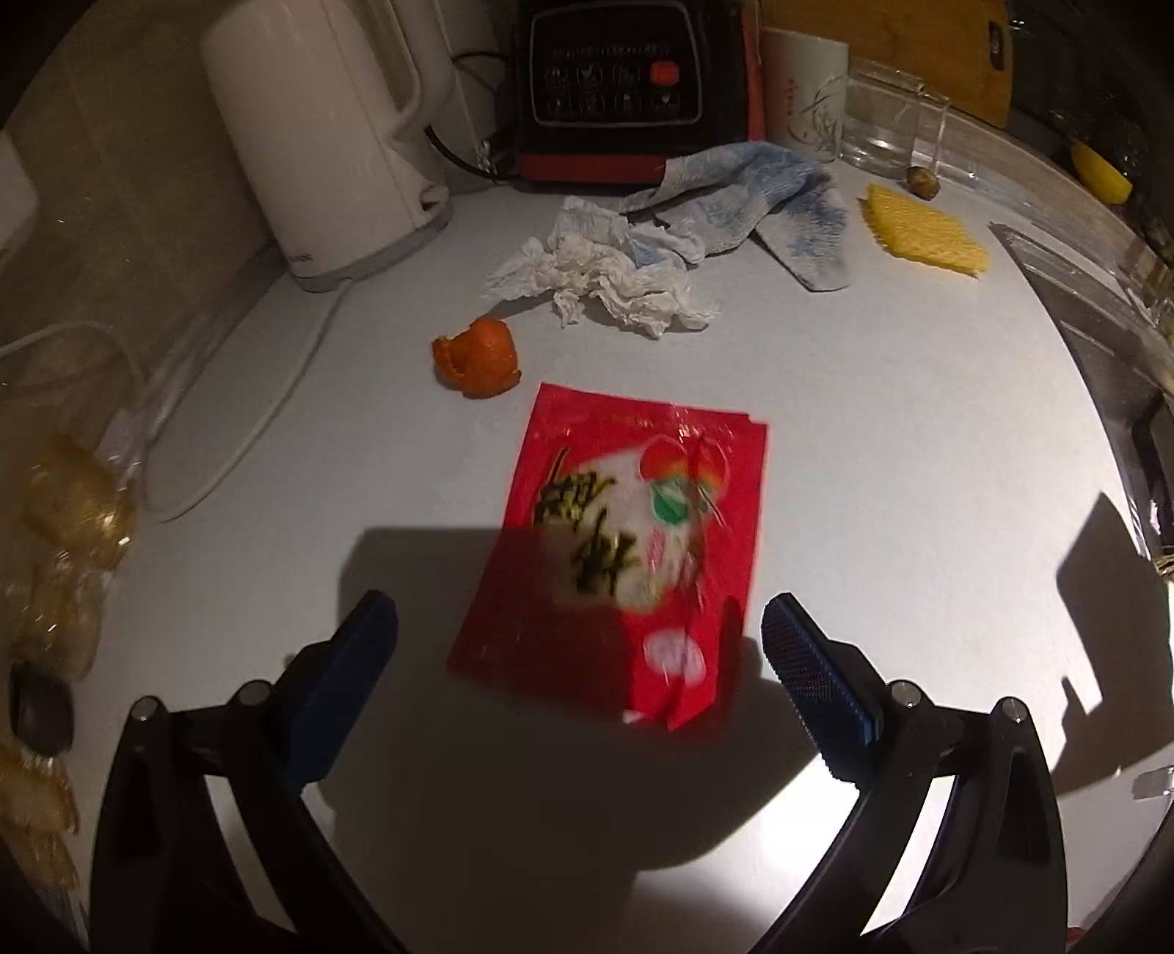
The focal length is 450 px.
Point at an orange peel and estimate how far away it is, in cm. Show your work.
Pixel: (478, 357)
Edges: (465, 329), (488, 398)
Size in pixels = √((488 - 465)² + (398 - 329)²) = 73 px
True size ≈ 3.1 cm
Distance = focal length × true size / size in pixels = 450 × 3.1 / 73 = 19.1 cm
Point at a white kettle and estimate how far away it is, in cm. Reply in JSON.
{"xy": [323, 140], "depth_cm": 19.3}
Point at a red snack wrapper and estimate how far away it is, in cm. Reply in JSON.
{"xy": [624, 544], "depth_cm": 14.4}
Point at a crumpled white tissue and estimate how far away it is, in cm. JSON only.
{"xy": [602, 276], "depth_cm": 19.6}
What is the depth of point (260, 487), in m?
0.192
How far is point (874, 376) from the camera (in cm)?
17.4
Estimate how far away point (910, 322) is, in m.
0.189
